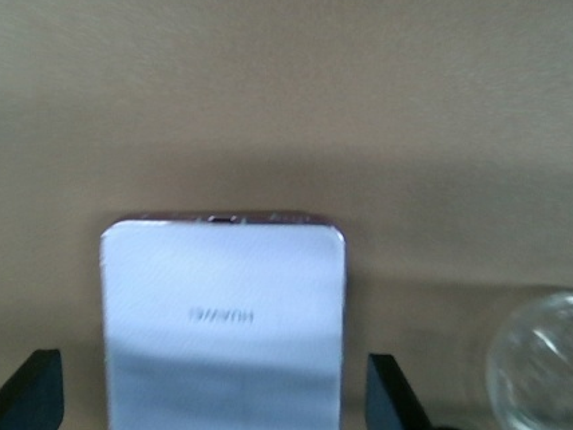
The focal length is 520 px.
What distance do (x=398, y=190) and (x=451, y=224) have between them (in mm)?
21

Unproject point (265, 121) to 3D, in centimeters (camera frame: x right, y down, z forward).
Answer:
(-0.7, -3.0, 16.3)

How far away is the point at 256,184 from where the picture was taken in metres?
0.17

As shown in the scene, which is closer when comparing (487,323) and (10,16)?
(10,16)

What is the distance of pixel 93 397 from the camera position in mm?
179

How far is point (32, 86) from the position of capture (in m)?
0.15

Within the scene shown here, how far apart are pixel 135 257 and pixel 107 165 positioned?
1.25 inches

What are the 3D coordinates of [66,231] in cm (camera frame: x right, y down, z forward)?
(-7.2, 0.5, 16.6)

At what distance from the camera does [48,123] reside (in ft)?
0.52

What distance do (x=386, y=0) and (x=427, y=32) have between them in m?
0.02

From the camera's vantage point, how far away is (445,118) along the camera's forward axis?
16.6 centimetres

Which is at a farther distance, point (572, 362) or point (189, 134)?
point (572, 362)

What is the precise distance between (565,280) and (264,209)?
0.340ft

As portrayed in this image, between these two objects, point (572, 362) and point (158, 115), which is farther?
point (572, 362)

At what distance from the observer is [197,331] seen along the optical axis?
16.1cm

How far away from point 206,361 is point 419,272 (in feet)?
0.25

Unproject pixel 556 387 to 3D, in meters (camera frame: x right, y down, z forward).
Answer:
(0.092, 0.059, 0.188)

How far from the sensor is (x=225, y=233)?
0.15 meters

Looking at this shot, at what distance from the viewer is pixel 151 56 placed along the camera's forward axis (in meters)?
0.16

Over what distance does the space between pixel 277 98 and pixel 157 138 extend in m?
0.04

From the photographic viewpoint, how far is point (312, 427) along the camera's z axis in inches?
6.70
